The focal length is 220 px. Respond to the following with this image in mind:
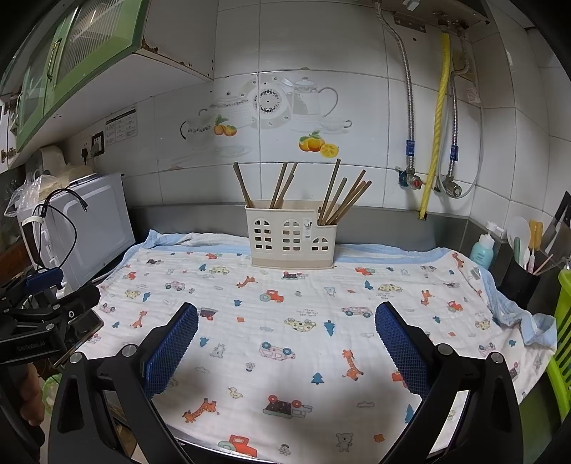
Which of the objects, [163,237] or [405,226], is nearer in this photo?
[405,226]

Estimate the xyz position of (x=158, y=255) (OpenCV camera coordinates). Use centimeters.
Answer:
(-35.4, 3.6, 54.4)

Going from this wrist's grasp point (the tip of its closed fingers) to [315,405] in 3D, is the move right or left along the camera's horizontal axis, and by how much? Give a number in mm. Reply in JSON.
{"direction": "right", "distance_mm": 37}

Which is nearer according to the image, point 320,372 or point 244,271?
point 320,372

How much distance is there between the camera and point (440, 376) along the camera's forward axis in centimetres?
4.6

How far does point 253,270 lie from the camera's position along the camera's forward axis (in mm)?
487

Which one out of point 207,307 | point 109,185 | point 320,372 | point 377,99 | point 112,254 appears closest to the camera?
point 320,372

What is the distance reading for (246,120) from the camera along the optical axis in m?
0.488

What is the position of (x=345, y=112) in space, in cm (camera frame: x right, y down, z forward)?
(14.9, -31.8, 45.5)

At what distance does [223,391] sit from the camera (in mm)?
230

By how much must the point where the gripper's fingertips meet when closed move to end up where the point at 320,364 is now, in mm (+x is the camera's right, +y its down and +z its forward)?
(49, 134, 142)

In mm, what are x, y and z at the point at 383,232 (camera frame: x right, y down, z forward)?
(270, -28, 556)

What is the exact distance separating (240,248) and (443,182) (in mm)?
583

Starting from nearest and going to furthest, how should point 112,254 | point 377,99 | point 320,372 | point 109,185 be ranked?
point 320,372 → point 377,99 → point 109,185 → point 112,254

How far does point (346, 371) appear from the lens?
25.6 cm

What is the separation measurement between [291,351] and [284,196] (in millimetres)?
392

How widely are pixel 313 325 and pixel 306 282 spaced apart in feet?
0.380

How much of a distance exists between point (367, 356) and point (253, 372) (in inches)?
6.49

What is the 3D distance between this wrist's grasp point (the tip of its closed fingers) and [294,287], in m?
0.307

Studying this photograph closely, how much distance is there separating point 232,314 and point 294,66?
1.886 feet

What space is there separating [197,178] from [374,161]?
482mm

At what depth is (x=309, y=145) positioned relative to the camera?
50.4 centimetres

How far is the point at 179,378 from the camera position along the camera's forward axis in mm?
239

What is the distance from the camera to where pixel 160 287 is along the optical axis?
422 mm

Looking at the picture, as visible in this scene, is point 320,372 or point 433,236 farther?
point 433,236

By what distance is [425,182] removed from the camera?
19.54 inches

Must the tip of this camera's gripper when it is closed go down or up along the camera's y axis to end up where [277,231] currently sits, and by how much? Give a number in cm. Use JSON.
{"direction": "up", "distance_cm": 6.0}
